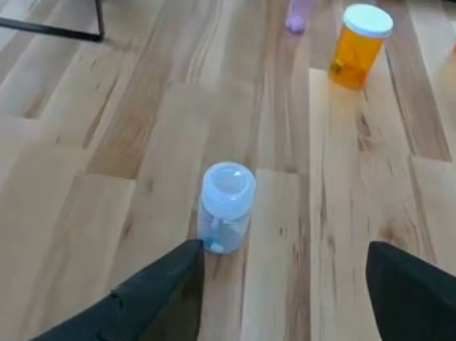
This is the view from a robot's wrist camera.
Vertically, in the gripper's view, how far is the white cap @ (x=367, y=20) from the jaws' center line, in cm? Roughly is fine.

7 cm up

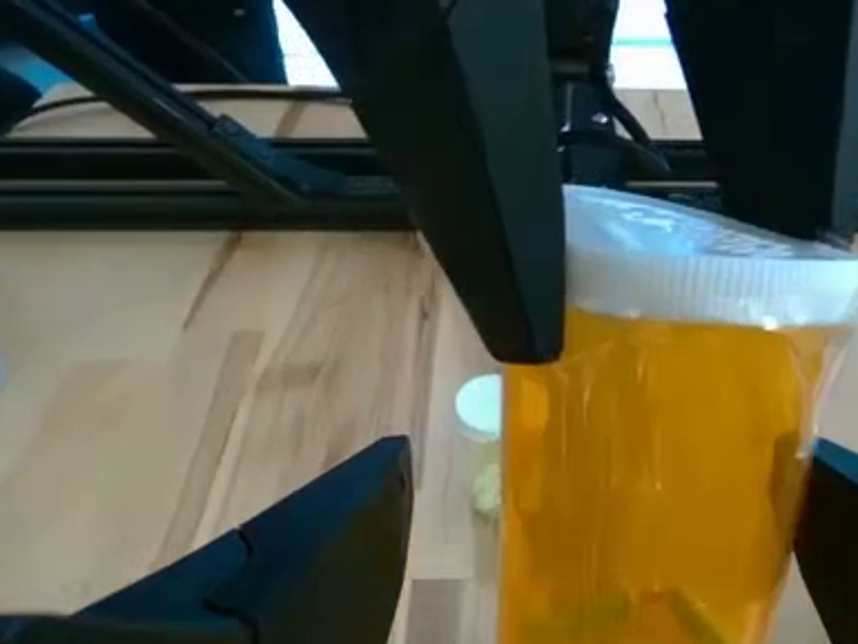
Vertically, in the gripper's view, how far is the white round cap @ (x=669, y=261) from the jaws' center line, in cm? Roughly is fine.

4 cm up

